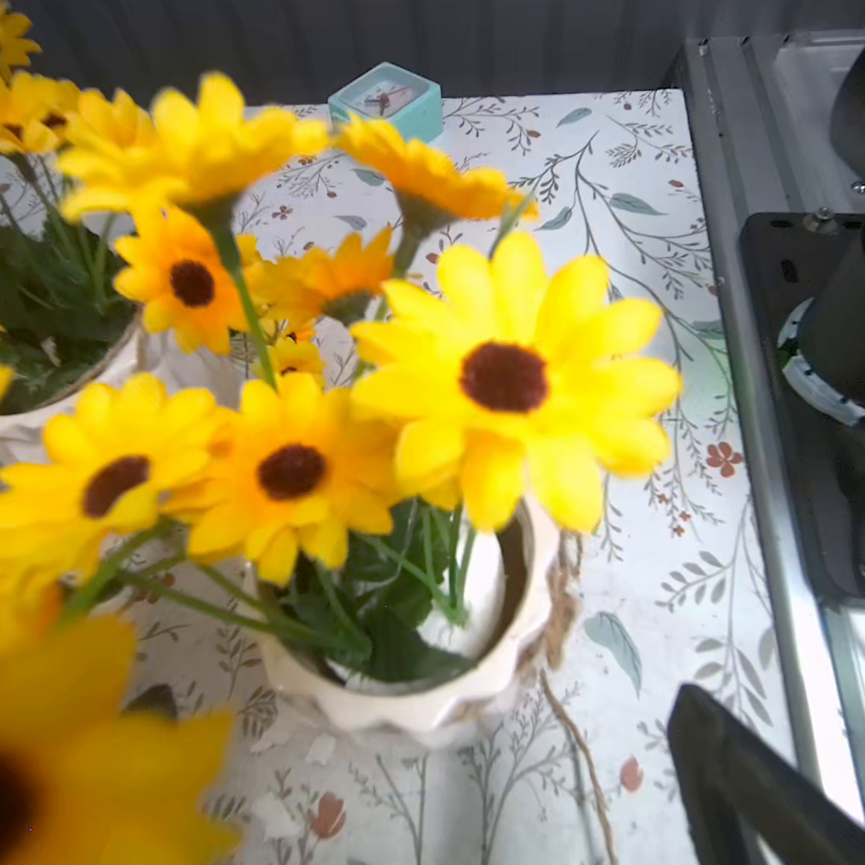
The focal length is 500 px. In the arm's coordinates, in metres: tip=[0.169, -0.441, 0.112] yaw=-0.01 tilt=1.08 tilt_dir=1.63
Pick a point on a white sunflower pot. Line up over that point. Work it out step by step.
White sunflower pot: at (438, 716)
Spot straight below the gripper: (432, 721)
Gap right in the image: about 0.002 m
Gap up in the image: about 0.001 m
Image right, in the arm's axes = (cos(yaw), sin(yaw)) = (cos(-0.01), sin(-0.01)) = (1.000, -0.010)
Image up, in the arm's axes = (-sin(yaw), cos(yaw)) = (0.010, 1.000)
Move = gap right * image right + gap up * image up = 0.002 * (1.000, -0.010) + 0.001 * (0.010, 1.000) = (0.002, 0.001) m
Goal = tip + move = (0.169, -0.441) + (0.002, 0.001) = (0.171, -0.440) m
Length of the move = sqrt(0.002^2 + 0.001^2) = 0.002 m
Lined up to begin with (within 0.02 m)? 0.002 < 0.02, so yes
